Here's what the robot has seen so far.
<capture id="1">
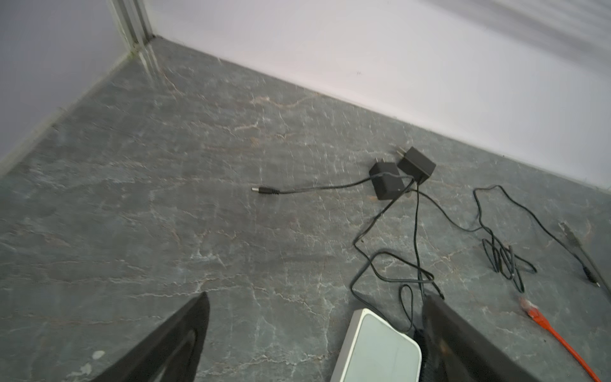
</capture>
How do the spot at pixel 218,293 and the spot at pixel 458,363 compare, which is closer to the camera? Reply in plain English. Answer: That's the spot at pixel 458,363.
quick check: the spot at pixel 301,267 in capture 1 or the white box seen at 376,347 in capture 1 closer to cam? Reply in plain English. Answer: The white box seen at 376,347 in capture 1 is closest.
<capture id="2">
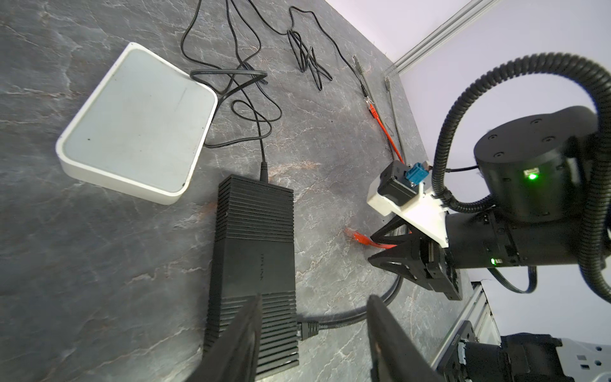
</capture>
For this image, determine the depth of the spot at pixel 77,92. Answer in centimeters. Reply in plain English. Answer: About 15.2 cm from the camera.
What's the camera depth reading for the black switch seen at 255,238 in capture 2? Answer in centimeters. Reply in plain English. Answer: I'd say 17.9 cm.
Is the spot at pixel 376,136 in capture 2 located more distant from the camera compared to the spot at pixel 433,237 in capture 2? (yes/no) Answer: yes
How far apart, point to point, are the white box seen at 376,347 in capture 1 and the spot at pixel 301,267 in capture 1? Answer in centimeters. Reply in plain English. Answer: I get 10.2 cm.
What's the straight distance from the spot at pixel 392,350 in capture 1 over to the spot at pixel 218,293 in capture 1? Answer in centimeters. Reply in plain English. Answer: Somewhere around 17.8 cm.
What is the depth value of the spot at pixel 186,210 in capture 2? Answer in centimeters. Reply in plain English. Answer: 17.5 cm from the camera.
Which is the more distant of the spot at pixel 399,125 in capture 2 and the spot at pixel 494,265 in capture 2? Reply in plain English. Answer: Farther: the spot at pixel 399,125 in capture 2
